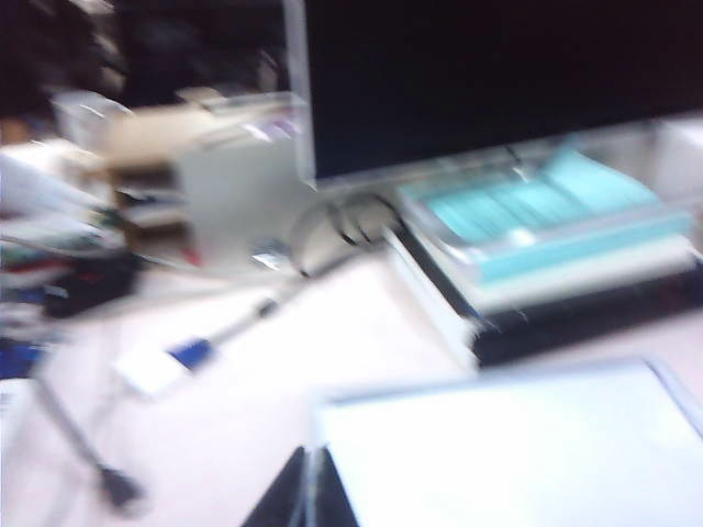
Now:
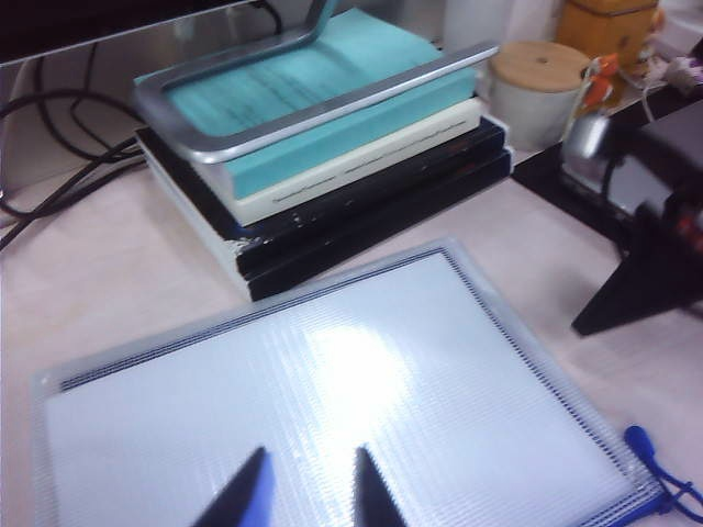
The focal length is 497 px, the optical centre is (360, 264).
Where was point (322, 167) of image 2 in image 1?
[547, 273]
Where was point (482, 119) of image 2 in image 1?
[690, 254]
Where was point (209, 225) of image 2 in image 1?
[448, 306]
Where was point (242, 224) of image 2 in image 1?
[476, 309]
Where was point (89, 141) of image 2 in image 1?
[353, 230]
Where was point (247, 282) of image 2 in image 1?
[475, 355]
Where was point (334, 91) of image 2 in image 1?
[562, 216]
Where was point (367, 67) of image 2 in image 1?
[589, 200]
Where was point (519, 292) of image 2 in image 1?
out of view
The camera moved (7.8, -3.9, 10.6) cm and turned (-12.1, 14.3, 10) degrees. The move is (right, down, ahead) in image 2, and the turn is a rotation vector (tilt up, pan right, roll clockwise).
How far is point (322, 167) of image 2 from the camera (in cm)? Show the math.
In image 1: (547, 273)
Lens distortion: small
With the camera's turn undone = (547, 273) rotated by (12.1, -14.3, -10) degrees = (408, 148)
Disparity in x = 408 - 322 = 86 px
Pixels from centre = 408 - 360 = 48 px
Depth = (focal length × move right - pixels from centre × move ahead) / disparity = (497 × 7.8 - 48 × 10.6) / 86 = (3876.6 - 508.8) / 86 = 3367.8 / 86 = 39.2 cm
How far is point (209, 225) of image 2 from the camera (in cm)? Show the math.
In image 1: (448, 306)
Lens distortion: small
With the camera's turn undone = (448, 306) rotated by (12.1, -14.3, -10) degrees = (320, 196)
Disparity in x = 320 - 209 = 111 px
Pixels from centre = 320 - 360 = -40 px
Depth = (focal length × move right - pixels from centre × move ahead) / disparity = (497 × 7.8 - (-40) × 10.6) / 111 = (3876.6 - (-424)) / 111 = 4300.6 / 111 = 38.7 cm
